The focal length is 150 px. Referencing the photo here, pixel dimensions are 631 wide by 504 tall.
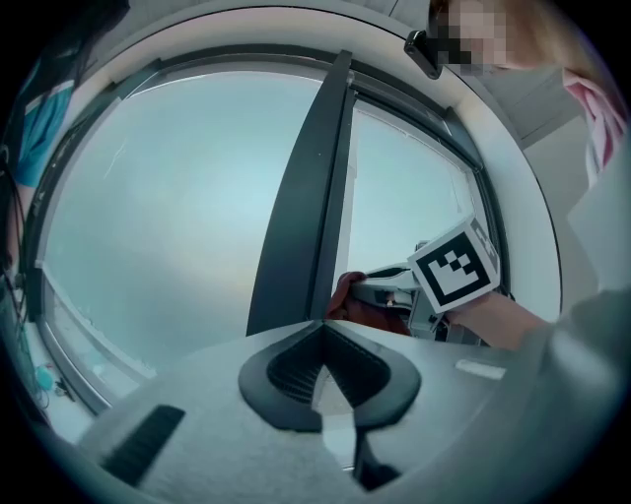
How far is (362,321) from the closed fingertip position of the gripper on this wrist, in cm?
13.4

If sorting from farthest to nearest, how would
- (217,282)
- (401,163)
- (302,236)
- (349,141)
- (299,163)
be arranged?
(401,163) > (349,141) > (217,282) > (299,163) > (302,236)

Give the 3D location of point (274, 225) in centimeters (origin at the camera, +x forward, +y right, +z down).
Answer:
(21.1, -6.6, -3.5)

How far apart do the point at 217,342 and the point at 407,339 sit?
34.3 cm

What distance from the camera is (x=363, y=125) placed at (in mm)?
467

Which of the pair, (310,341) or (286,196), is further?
(286,196)

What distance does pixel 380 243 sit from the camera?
37.5 cm

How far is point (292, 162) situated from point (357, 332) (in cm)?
26.4

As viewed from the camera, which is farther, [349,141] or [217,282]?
[349,141]

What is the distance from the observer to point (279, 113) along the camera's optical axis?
1.256 ft

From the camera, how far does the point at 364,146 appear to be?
43.8cm

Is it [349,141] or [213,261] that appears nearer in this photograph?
[213,261]

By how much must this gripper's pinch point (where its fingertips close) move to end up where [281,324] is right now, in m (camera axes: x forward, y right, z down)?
(0.077, -0.060, 0.048)

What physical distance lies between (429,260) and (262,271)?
0.20 meters

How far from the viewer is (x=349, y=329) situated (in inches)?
3.59

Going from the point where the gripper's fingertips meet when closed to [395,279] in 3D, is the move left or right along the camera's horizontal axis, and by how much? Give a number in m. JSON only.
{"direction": "right", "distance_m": 0.090}

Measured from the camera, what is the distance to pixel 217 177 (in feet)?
1.01

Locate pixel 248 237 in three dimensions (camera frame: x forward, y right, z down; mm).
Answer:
(300, -151, -26)

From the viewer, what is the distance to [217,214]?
295 millimetres

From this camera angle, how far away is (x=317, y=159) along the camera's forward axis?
0.819 feet

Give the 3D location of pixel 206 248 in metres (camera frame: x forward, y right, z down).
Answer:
(0.278, -0.244, -0.003)

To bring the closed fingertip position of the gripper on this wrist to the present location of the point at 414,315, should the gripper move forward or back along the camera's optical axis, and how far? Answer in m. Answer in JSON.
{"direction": "forward", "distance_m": 0.037}

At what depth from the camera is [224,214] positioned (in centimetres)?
29.8

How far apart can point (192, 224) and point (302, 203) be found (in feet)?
0.88

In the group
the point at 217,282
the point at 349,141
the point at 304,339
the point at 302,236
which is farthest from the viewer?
the point at 349,141

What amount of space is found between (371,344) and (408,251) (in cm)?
39.6

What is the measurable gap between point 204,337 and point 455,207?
0.95 meters
